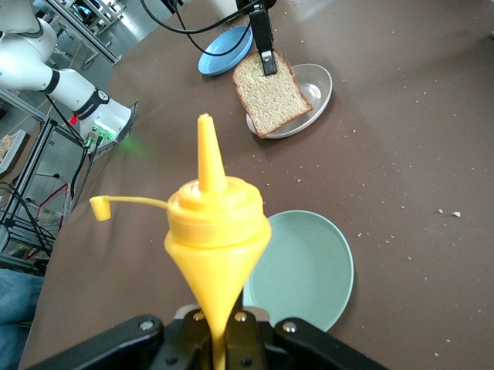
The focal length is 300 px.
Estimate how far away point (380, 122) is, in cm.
51.0
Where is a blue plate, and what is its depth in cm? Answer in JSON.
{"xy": [211, 65], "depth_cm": 92.0}
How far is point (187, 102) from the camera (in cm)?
92.3
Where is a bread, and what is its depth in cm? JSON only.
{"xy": [273, 100], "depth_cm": 59.8}
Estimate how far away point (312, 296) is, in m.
0.419
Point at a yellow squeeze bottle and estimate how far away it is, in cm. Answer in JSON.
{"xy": [217, 239], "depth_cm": 10.8}
